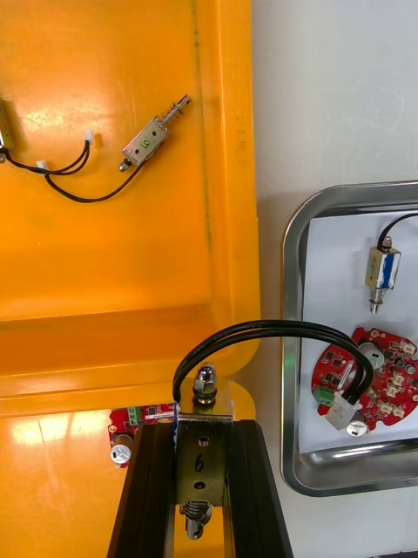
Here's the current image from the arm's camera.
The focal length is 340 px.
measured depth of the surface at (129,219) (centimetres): 24
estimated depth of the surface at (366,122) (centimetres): 23
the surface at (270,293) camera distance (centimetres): 26
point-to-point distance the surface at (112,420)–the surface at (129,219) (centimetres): 17
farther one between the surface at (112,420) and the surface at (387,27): surface at (112,420)
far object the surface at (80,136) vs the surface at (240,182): surface at (80,136)
